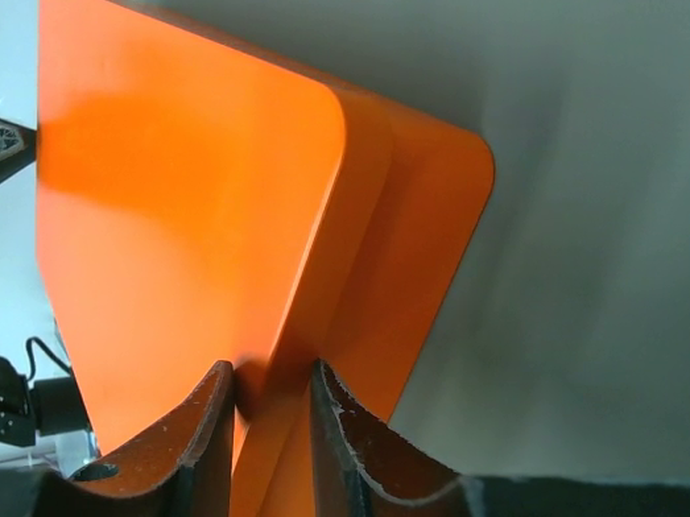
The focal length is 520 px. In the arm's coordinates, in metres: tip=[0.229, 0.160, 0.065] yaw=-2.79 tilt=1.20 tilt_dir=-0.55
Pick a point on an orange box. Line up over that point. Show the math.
Orange box: pixel (244, 209)
Spot straight below the gripper: (412, 357)
Offset right in the picture ≈ 0.007 m (measured in the arm's xy plane; from this camera angle, the point appears left of the landing spot)
Offset up in the picture ≈ 0.045 m
Picture right, in the arm's axes = (cos(yaw), sin(yaw)) = (cos(-2.79), sin(-2.79)) = (-0.939, -0.344)
Picture up, in the arm's axes = (-sin(yaw), cos(yaw)) = (0.344, -0.939)
Move = offset right × picture right + offset up × picture up = 0.007 × (-0.939, -0.344) + 0.045 × (0.344, -0.939) = (0.009, -0.045) m
New position = tip + move = (0.229, 0.160) + (0.009, -0.045) = (0.238, 0.115) m
Length of the move = √(0.009² + (-0.045)²) = 0.046 m
Already lined up (within 0.02 m)? 0.046 ≥ 0.02, so no
